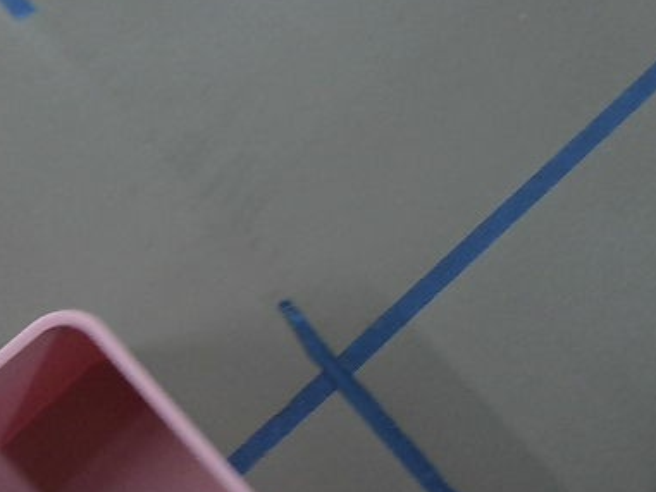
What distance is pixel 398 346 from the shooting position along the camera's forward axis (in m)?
0.349

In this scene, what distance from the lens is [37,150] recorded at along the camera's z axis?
1.107 ft

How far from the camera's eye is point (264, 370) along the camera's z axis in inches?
13.32

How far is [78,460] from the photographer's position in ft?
1.044

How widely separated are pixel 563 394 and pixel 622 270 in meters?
0.063

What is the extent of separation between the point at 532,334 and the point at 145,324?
0.169 meters

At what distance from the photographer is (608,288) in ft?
1.205

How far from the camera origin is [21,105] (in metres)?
0.339

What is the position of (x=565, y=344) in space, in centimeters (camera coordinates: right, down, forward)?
(10.5, 4.4, 36.0)

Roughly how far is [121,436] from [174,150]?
12.3cm

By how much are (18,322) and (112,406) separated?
0.174ft

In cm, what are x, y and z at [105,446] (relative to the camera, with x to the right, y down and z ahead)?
(-9.0, 8.1, 32.0)

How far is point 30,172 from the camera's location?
13.21 inches

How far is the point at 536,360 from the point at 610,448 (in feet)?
0.162

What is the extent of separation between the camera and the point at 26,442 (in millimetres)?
316

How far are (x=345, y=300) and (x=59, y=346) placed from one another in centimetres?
13.1

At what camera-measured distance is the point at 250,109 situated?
35.4 centimetres

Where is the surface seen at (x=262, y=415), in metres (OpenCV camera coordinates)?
(-0.028, 0.071, 0.335)
